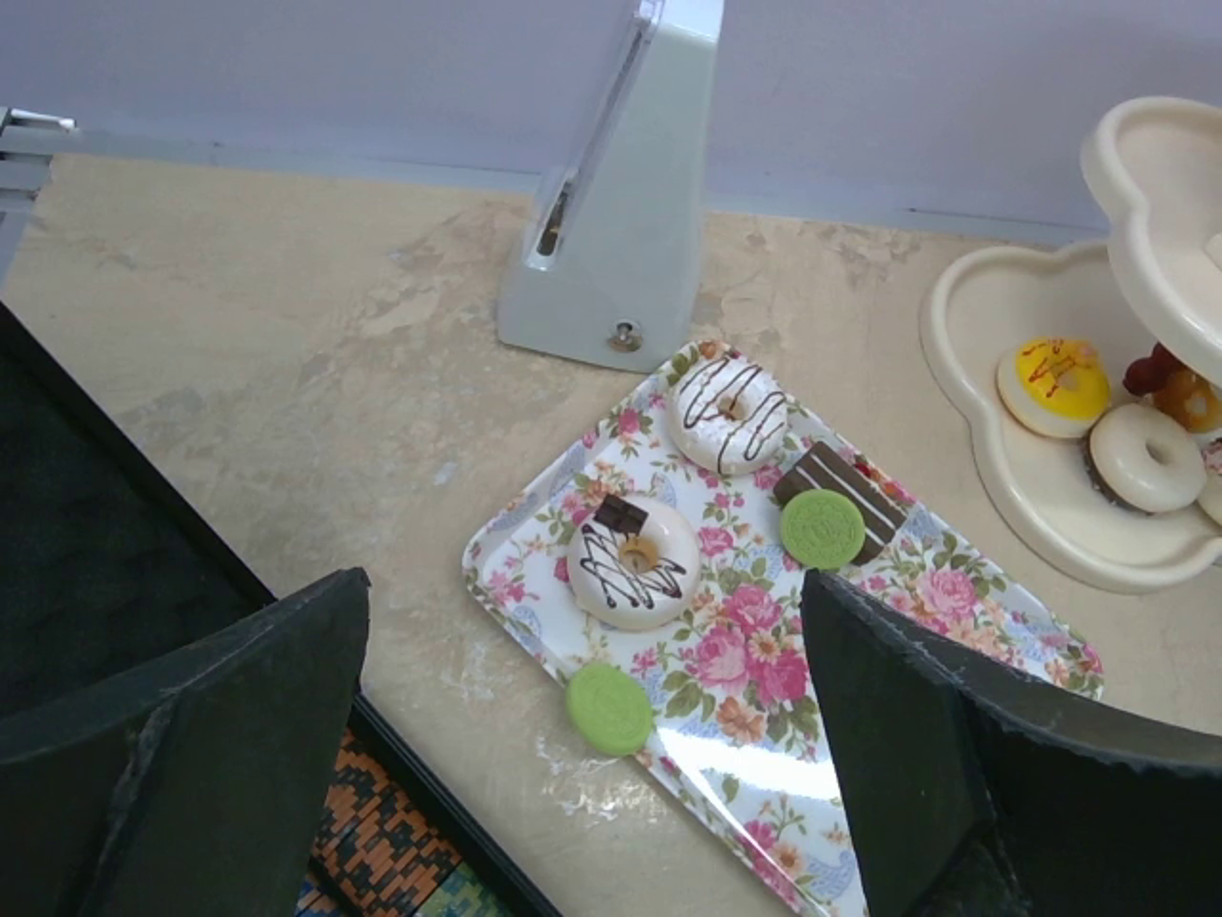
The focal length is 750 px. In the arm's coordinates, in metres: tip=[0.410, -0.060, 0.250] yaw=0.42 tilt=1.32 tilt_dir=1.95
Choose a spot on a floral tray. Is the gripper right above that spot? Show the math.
Floral tray: at (736, 746)
Going straight down, the gripper lands at: (530, 739)
Error right in the picture ≈ 0.100 m
Error up in the picture ≈ -0.002 m
Picture right, in the arm's axes = (cos(yaw), sin(yaw)) = (cos(0.42), sin(0.42)) = (0.913, 0.408)
Picture up, in the arm's axes = (-sin(yaw), cos(yaw)) = (-0.408, 0.913)
Move = error right × picture right + error up × picture up = 0.100 × (0.913, 0.408) + (-0.002) × (-0.408, 0.913) = (0.092, 0.039) m
Target = tip + move = (0.410, -0.060) + (0.092, 0.039) = (0.502, -0.021) m
Length of the move = √(0.092² + 0.039²) = 0.100 m
Lined up (within 0.02 m)? 0.100 ≥ 0.02, so no
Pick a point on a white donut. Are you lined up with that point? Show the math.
White donut: at (728, 409)
Going straight down, the gripper lands at: (530, 739)
Error right in the picture ≈ 0.098 m
Error up in the picture ≈ 0.168 m
Picture right, in the arm's axes = (cos(yaw), sin(yaw)) = (cos(0.42), sin(0.42)) = (0.913, 0.408)
Picture up, in the arm's axes = (-sin(yaw), cos(yaw)) = (-0.408, 0.913)
Move = error right × picture right + error up × picture up = 0.098 × (0.913, 0.408) + 0.168 × (-0.408, 0.913) = (0.021, 0.193) m
Target = tip + move = (0.410, -0.060) + (0.021, 0.193) = (0.431, 0.133) m
Length of the move = √(0.021² + 0.193²) = 0.194 m
Lined up (within 0.02 m)? 0.194 ≥ 0.02, so no
